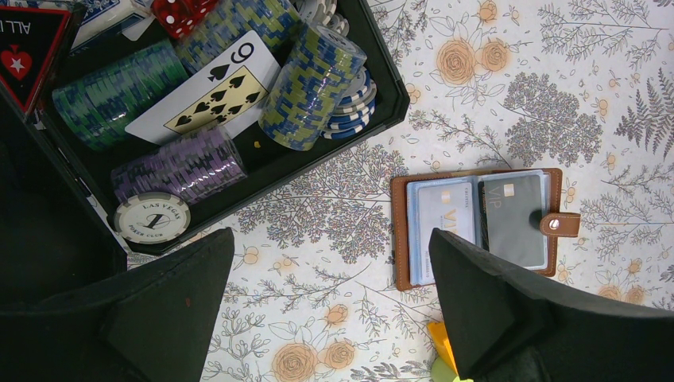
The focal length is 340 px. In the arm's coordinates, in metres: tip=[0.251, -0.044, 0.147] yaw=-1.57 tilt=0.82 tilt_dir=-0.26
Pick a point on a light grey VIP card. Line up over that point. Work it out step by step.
Light grey VIP card: at (445, 200)
Spot straight below the gripper: (291, 203)
Offset right in the picture ≈ 0.137 m
Offset up in the picture ≈ -0.001 m
Picture right, in the arm's axes = (cos(yaw), sin(yaw)) = (cos(-1.57), sin(-1.57)) = (0.001, -1.000)
Picture up, in the arm's axes = (-sin(yaw), cos(yaw)) = (1.000, 0.001)
Move = offset right × picture right + offset up × picture up = 0.137 × (0.001, -1.000) + (-0.001) × (1.000, 0.001) = (-0.001, -0.137) m
New position = tip + move = (0.251, -0.044) + (-0.001, -0.137) = (0.250, -0.181) m
Distance to move = √((-0.001)² + (-0.137)²) = 0.137 m
Already lined up (within 0.02 m)? 0.137 ≥ 0.02, so no
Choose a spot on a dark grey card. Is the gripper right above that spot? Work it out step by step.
Dark grey card: at (511, 200)
Spot straight below the gripper: (291, 203)
Offset right in the picture ≈ 0.196 m
Offset up in the picture ≈ -0.001 m
Picture right, in the arm's axes = (cos(yaw), sin(yaw)) = (cos(-1.57), sin(-1.57)) = (0.001, -1.000)
Picture up, in the arm's axes = (-sin(yaw), cos(yaw)) = (1.000, 0.001)
Move = offset right × picture right + offset up × picture up = 0.196 × (0.001, -1.000) + (-0.001) × (1.000, 0.001) = (-0.001, -0.196) m
New position = tip + move = (0.251, -0.044) + (-0.001, -0.196) = (0.250, -0.240) m
Distance to move = √((-0.001)² + (-0.196)²) = 0.196 m
Lined up (within 0.02 m)? 0.196 ≥ 0.02, so no
